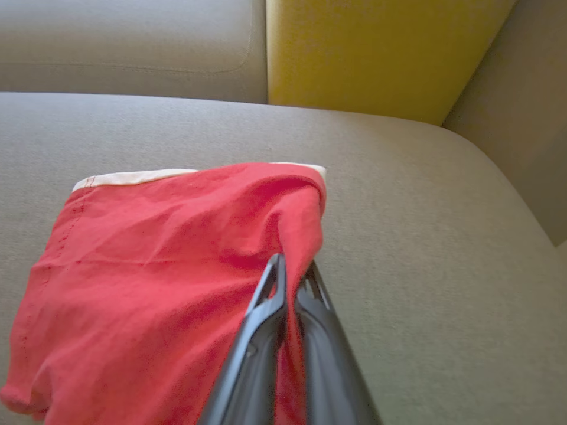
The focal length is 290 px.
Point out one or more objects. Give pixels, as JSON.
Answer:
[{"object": "folded red garment", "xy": [162, 278]}]

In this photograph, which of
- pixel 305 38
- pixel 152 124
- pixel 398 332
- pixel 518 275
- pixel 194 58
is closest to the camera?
pixel 398 332

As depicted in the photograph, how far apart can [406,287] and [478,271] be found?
76 mm

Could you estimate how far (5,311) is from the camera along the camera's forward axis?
0.182 m

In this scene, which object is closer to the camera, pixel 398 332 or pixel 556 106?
pixel 398 332

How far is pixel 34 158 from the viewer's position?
269 mm

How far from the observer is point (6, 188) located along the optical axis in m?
0.243

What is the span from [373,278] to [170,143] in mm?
237

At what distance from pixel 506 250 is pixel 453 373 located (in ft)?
0.474

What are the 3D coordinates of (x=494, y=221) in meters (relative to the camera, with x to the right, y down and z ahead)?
(0.217, 0.009, 0.297)

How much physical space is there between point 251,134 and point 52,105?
0.233m

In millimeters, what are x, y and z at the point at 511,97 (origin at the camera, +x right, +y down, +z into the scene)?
(276, -139, 345)

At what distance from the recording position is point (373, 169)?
32.5 cm

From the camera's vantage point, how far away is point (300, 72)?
16.64 inches

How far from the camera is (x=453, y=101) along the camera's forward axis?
16.59 inches

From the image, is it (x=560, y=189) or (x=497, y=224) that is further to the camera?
(x=560, y=189)

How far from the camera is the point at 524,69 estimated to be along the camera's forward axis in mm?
326

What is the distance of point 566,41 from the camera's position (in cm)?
27.9
